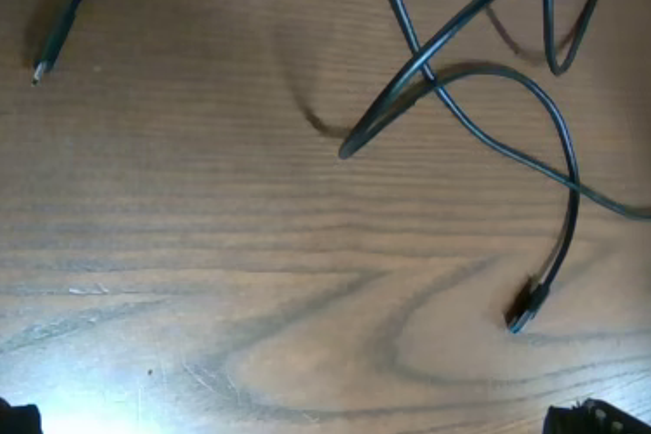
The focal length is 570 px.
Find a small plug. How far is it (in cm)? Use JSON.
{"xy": [528, 301], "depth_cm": 34.8}
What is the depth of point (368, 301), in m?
0.296
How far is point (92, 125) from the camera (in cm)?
23.2
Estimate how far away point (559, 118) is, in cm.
35.3
